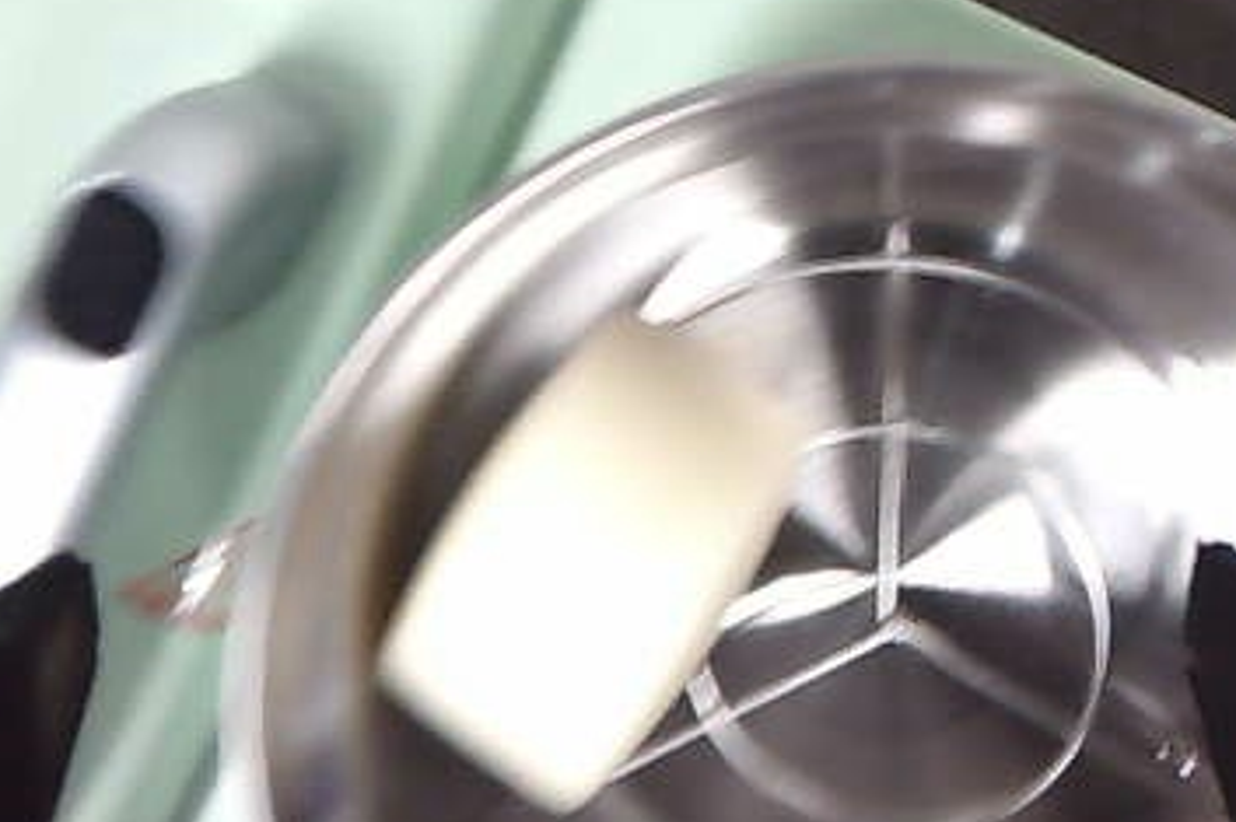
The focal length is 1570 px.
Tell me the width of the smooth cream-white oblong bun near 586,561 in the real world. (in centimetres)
3.6 centimetres
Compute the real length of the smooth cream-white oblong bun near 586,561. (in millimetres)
61 millimetres
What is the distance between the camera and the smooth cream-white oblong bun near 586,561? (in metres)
0.191 metres
